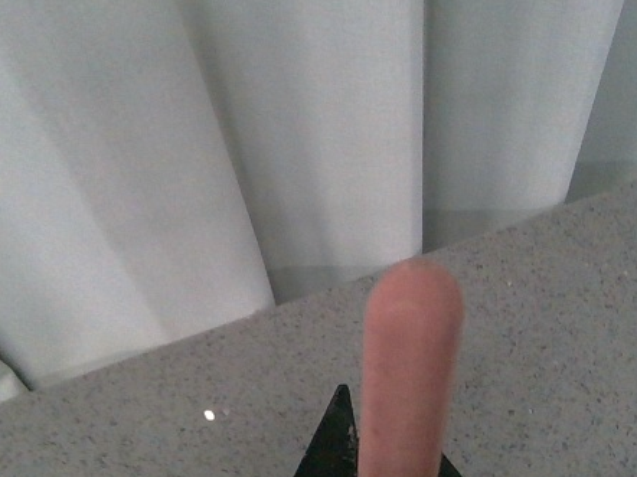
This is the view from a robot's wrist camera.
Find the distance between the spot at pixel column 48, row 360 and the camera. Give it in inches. Around 14.1in
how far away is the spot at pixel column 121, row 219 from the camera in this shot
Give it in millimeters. Around 273mm
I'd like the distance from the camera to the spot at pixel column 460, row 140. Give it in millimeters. Around 397mm
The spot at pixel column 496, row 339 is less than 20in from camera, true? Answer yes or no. Yes
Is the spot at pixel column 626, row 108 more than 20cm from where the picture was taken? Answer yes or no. Yes
